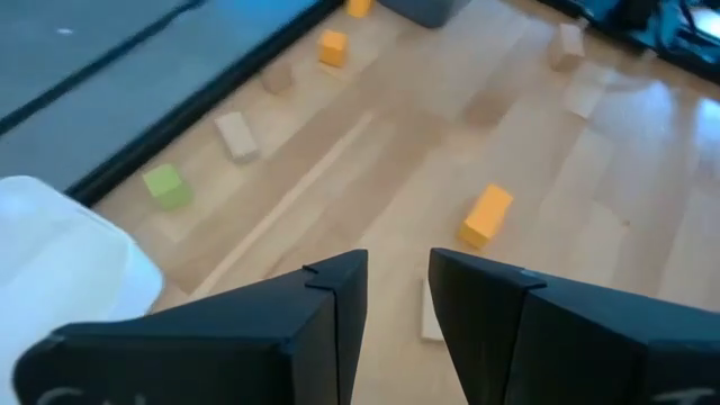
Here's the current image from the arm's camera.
**Check whether the green block at (171, 191) measures more than 20 mm from side to side.**
Yes.

**Roughly how far is the green block at (171, 191) from the pale tan block at (233, 128) in the actual scene?**
Approximately 101 mm.

**is the pale tan block at (233, 128) thinner than 70 mm across**
Yes.

